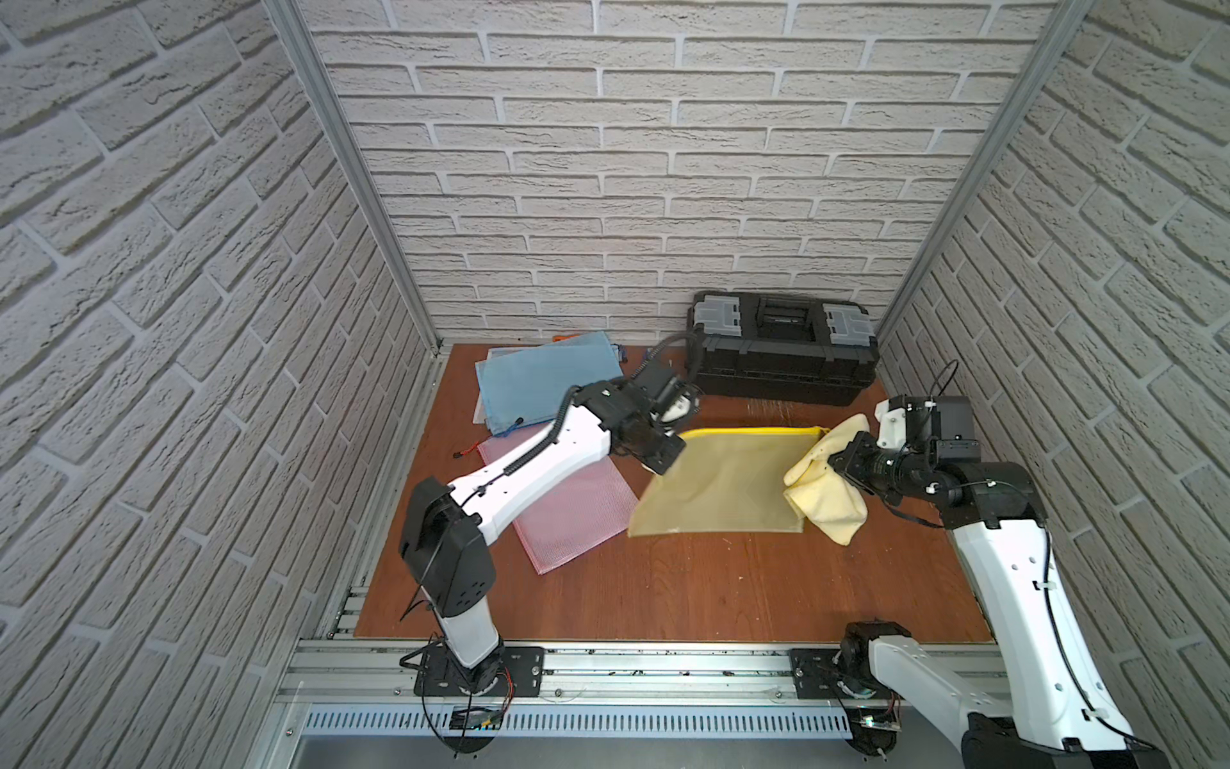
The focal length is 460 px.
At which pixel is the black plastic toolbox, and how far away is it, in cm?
(791, 348), 99.0 cm
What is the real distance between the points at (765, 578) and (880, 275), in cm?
74.8
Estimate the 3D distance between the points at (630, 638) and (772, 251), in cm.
85.3
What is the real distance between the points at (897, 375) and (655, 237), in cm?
71.2
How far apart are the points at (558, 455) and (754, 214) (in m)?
0.741
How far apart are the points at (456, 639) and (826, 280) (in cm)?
105.5
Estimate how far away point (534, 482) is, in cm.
48.7
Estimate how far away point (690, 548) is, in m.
0.894
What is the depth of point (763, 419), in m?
1.077
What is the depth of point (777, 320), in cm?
104.4
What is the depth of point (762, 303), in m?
1.020
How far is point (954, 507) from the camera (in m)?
0.472
